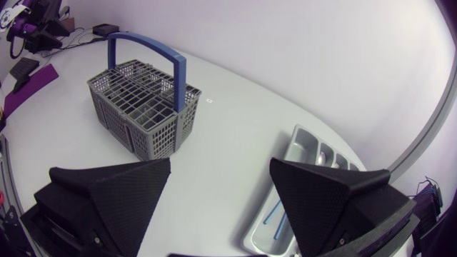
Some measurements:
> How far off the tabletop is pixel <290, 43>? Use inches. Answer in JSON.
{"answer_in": 8.7}
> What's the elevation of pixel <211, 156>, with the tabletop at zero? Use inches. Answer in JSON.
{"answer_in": 0.0}
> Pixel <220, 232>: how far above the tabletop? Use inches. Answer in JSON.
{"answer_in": 0.0}
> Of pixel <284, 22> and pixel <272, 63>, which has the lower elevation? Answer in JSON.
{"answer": "pixel <272, 63>"}
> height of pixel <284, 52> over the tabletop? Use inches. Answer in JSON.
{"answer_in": 6.9}
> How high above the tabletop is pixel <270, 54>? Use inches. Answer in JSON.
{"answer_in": 5.6}
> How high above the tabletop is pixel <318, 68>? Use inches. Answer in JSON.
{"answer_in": 7.3}
